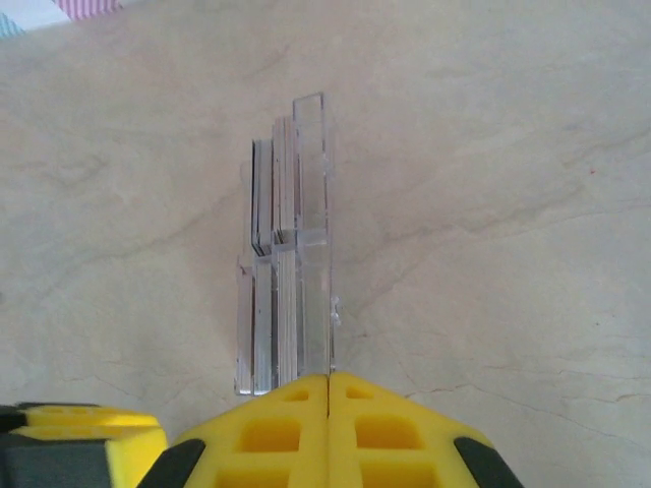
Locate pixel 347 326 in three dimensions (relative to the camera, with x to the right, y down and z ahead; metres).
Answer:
(0.021, 0.066, 0.322)

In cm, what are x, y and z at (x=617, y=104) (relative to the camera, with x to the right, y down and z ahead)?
(23.5, -11.2, 31.3)

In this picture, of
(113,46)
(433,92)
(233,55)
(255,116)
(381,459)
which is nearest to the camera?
(381,459)

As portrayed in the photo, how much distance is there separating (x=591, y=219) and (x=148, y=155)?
0.425 metres

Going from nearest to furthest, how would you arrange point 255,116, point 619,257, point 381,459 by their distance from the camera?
point 381,459, point 619,257, point 255,116

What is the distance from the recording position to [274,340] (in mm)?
256

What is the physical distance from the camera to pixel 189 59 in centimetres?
46.4

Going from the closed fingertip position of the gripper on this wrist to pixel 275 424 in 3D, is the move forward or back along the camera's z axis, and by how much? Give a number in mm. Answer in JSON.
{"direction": "back", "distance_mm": 21}

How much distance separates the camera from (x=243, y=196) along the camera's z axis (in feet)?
1.267

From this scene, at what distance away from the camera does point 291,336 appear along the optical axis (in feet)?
0.830

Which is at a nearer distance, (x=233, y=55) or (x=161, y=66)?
(x=233, y=55)

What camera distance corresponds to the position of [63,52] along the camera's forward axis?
21.25 inches

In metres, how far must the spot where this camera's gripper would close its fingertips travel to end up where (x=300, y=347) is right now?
0.166

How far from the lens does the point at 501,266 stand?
0.302m

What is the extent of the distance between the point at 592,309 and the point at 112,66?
57.4cm

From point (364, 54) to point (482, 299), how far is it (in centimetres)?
26.2

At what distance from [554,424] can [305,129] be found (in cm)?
26.7

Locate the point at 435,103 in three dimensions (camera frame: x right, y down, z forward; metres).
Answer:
(0.104, -0.128, 0.358)

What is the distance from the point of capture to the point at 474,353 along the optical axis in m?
0.290

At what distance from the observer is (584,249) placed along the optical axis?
0.951 ft

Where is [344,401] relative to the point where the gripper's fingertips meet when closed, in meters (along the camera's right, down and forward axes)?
(0.003, -0.004, -0.014)

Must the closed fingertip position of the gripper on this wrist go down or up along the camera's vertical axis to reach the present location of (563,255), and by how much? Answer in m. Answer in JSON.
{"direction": "up", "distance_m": 0.027}

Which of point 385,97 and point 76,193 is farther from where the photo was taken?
point 76,193

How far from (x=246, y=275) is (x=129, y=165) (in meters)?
0.235

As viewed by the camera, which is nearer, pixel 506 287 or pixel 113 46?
pixel 506 287

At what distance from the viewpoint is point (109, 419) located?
0.205 m

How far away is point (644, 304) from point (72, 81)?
64.7 centimetres
